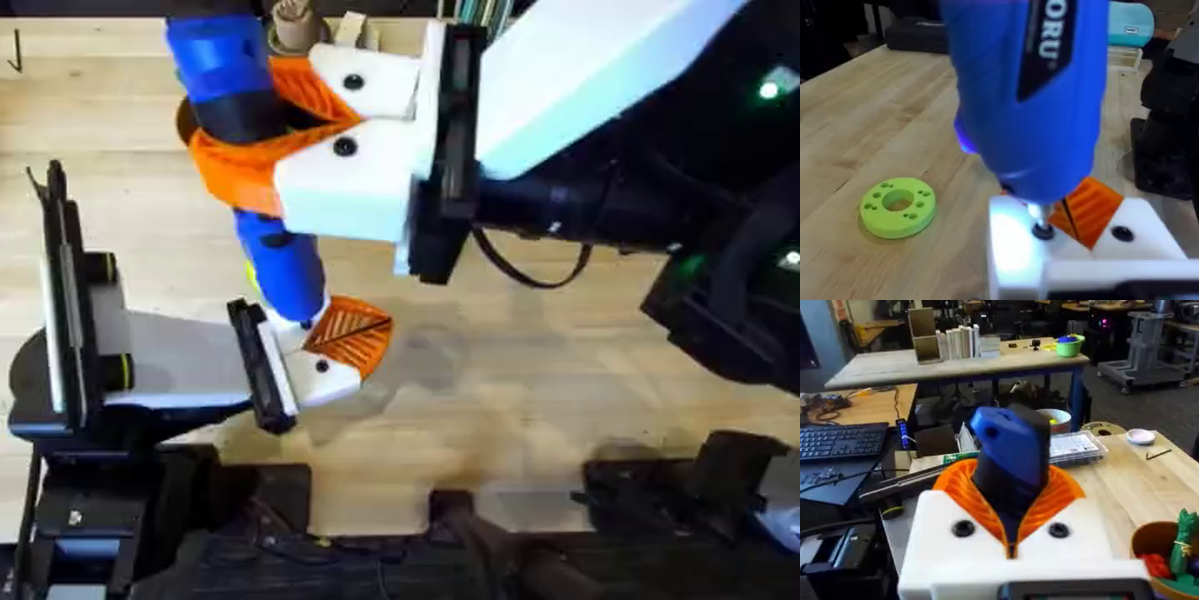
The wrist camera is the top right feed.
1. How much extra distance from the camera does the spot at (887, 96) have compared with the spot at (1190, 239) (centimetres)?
26.2 centimetres.
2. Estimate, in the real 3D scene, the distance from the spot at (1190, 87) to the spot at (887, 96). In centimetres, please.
52.9 centimetres.
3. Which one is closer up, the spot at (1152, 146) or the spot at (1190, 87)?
The spot at (1190, 87).
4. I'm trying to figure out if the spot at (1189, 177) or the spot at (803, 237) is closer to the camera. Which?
The spot at (803, 237).
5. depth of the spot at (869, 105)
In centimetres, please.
59.0 centimetres.
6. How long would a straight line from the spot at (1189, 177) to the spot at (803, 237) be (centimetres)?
50.1 centimetres.
